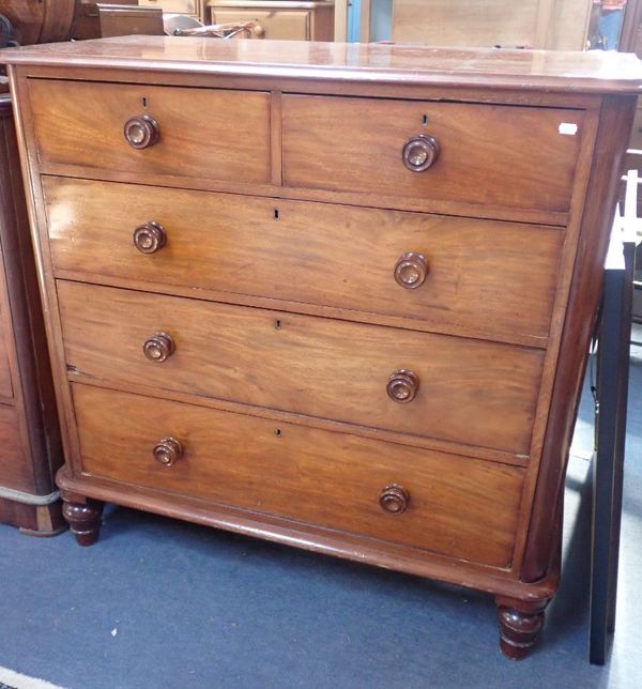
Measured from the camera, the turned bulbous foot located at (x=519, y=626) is 7.8 feet away.
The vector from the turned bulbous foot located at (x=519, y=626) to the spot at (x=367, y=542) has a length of 1.2 feet.
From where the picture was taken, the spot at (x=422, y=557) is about 8.0 feet away.
